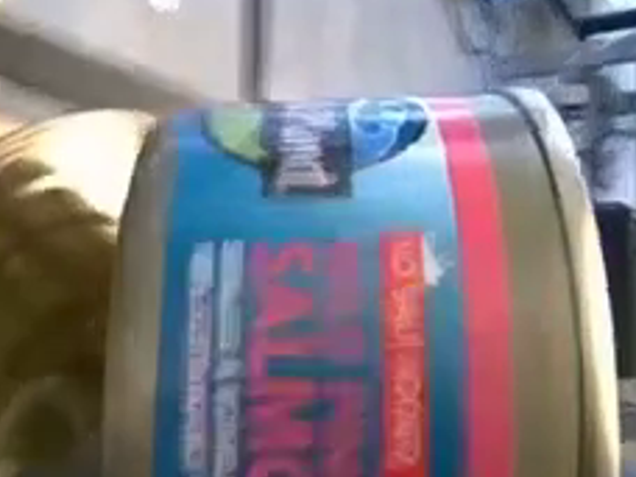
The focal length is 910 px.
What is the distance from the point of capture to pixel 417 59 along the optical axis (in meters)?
2.54

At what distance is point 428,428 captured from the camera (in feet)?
0.25

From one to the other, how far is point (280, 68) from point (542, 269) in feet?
6.43

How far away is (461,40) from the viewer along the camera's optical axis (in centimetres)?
278.1

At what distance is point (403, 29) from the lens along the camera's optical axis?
2.49m

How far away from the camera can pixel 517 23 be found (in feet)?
10.20

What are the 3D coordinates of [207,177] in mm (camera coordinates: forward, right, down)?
(88, -11, -6)

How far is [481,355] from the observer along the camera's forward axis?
78 millimetres

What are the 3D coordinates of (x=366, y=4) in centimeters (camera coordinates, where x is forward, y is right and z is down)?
(233.7, 11.5, -58.2)

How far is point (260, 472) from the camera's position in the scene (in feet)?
0.25

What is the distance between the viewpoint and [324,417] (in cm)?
7.7

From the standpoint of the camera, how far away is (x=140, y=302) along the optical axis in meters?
0.08

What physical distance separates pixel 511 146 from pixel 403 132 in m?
0.01

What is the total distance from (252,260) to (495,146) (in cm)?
2.7

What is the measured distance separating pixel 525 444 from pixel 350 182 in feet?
0.09

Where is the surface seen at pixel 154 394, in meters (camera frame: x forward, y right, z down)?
(0.078, -0.014, 0.014)

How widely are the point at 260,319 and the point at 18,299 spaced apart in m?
0.06

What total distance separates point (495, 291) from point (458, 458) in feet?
0.05
